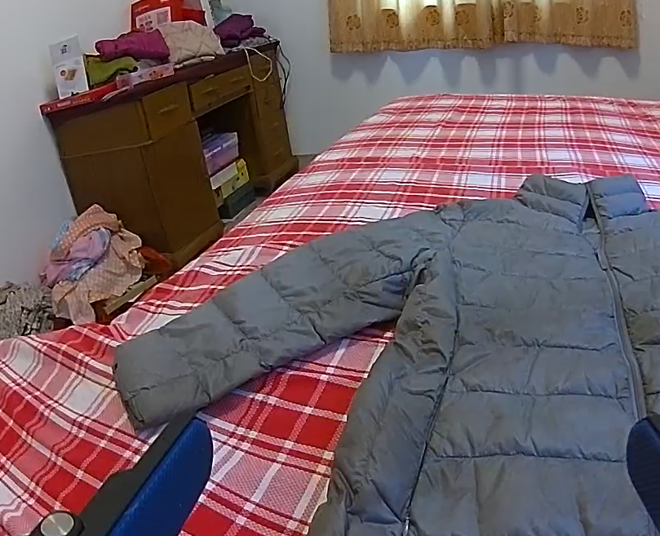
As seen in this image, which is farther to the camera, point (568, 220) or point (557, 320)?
point (568, 220)

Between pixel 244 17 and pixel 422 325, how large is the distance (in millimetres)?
2377

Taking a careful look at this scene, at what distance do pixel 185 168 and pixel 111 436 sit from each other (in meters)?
1.69

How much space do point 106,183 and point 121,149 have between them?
190mm

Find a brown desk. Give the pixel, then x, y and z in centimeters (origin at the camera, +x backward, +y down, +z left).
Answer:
(167, 159), at (-189.8, -41.6, 64.4)

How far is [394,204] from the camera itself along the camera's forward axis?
2.684ft

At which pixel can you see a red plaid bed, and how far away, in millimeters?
(267,468), 408 millimeters

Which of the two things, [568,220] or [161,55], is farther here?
[161,55]

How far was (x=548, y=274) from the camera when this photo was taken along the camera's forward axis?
0.53m

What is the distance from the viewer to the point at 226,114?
2.39 meters

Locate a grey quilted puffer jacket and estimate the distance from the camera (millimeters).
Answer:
[542, 378], 397 millimeters

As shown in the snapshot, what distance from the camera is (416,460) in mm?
362

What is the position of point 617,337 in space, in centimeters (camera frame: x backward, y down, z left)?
(-42.4, 6.7, -26.9)

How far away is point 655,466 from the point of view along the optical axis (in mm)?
99

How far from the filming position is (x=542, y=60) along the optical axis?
206.0cm

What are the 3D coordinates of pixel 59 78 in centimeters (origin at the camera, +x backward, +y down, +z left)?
(-177.8, -75.2, 113.6)

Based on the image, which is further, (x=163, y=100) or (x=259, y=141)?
(x=259, y=141)

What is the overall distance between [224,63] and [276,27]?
0.54m

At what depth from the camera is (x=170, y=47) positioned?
6.550ft

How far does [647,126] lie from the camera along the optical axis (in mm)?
1073
